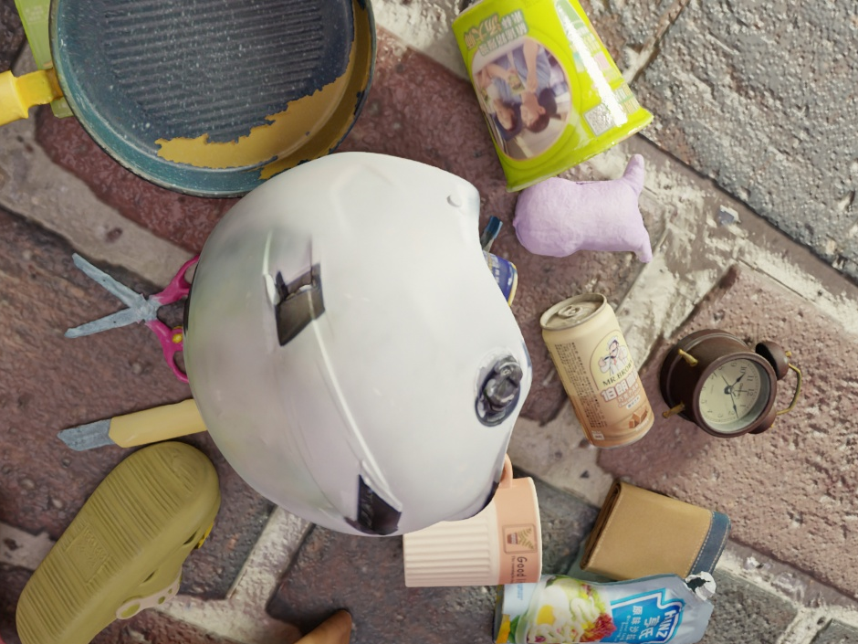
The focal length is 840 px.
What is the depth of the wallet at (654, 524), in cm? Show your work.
Endpoints: (594, 522), (717, 562)
Real span ≈ 11.4 cm
Span in the image = √((717 − 594)² + (562 − 522)²) = 129 px
Depth = focal length × real span / span in the image = 840 × 11.4 / 129 = 74.2 cm
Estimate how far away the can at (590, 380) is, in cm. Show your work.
Endpoints: (567, 297), (630, 444)
Real span ≈ 12.7 cm
Span in the image = √((630 − 567)² + (444 − 297)²) = 160 px
Depth = focal length × real span / span in the image = 840 × 12.7 / 160 = 66.7 cm
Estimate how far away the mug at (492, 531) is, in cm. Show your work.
Endpoints: (403, 535), (542, 534)
Real span ≈ 11.1 cm
Span in the image = √((542 − 403)² + (535 − 534)²) = 139 px
Depth = focal length × real span / span in the image = 840 × 11.1 / 139 = 67.1 cm
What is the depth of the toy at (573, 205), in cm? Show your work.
Endpoints: (512, 221), (643, 221)
Real span ≈ 10.0 cm
Span in the image = 643 − 512 = 131 px
Depth = focal length × real span / span in the image = 840 × 10.0 / 131 = 64.1 cm
